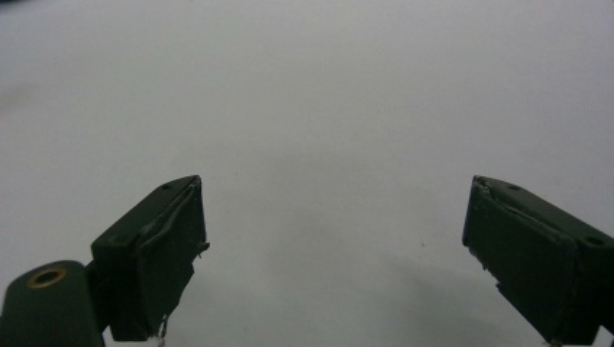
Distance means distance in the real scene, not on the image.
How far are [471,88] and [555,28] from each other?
104 millimetres

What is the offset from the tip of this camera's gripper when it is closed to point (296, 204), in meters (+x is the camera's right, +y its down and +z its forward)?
(-0.013, 0.005, 0.028)

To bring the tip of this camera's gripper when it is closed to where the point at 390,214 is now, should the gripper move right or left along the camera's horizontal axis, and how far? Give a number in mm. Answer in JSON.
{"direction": "right", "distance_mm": 27}

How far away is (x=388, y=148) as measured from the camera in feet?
0.52

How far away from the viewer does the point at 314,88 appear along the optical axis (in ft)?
0.63

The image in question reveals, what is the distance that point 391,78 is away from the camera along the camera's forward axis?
0.19m

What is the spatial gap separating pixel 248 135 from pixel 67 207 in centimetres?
9.2

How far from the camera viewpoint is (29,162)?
169 millimetres

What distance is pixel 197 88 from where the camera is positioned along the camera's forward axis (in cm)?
20.1

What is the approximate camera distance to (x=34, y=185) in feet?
0.52

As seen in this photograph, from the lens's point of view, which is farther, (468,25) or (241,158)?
(468,25)

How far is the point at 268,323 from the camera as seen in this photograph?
0.11 m

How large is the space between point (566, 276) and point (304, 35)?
22.3 cm

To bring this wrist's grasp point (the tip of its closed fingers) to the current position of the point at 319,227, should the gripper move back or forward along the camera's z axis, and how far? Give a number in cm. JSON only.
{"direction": "forward", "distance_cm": 2.0}

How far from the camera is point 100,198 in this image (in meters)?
0.15

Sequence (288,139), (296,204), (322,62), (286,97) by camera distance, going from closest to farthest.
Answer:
(296,204)
(288,139)
(286,97)
(322,62)

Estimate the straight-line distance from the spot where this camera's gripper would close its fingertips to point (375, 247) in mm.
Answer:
31

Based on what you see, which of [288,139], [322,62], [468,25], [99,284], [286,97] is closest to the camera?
[99,284]

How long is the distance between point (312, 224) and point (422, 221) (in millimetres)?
46

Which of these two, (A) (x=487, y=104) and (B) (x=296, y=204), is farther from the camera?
(A) (x=487, y=104)

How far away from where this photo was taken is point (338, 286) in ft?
0.38

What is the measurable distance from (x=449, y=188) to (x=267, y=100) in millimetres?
112

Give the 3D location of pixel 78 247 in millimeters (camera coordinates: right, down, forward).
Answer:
(-97, 31, 133)

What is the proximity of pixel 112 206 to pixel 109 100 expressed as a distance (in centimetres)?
9.0

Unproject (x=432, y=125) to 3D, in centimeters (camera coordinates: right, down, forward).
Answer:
(6.7, -2.6, 16.6)

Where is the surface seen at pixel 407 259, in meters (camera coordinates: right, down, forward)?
(0.040, 0.033, 0.122)
